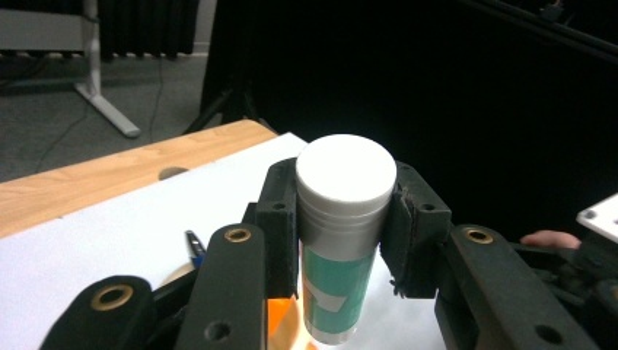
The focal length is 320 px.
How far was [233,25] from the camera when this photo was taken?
135.0 cm

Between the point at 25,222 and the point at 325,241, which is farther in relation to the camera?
the point at 25,222

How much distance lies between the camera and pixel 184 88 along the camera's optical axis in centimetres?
208.2

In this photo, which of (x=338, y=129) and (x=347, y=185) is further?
(x=338, y=129)

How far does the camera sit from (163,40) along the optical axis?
7.368 feet

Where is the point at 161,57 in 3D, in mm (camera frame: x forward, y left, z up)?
(2322, 1091, 870)

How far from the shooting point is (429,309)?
375mm

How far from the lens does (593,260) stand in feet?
0.716

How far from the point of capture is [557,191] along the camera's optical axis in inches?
37.65

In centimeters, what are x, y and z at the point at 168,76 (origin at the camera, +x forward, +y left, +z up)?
(213.1, 95.1, 67.0)

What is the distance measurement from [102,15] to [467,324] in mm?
2347

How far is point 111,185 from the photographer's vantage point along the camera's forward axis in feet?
1.290

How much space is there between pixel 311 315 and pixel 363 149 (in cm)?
8.7

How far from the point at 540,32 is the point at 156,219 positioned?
3.509 feet

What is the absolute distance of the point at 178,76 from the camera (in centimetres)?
218.3

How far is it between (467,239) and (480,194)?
1.150m

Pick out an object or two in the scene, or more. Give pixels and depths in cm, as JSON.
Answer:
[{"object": "green label", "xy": [340, 282], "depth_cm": 10.6}]

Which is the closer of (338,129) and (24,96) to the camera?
(338,129)
